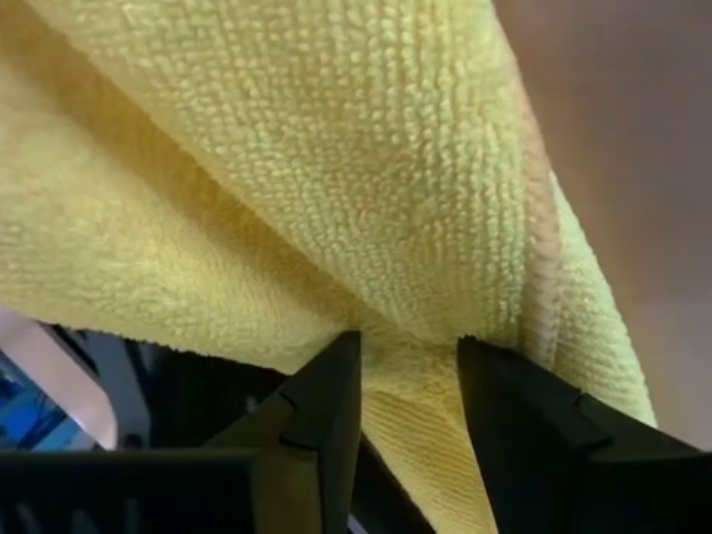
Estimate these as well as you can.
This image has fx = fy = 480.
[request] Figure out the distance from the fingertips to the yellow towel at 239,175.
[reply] 2.1 in.
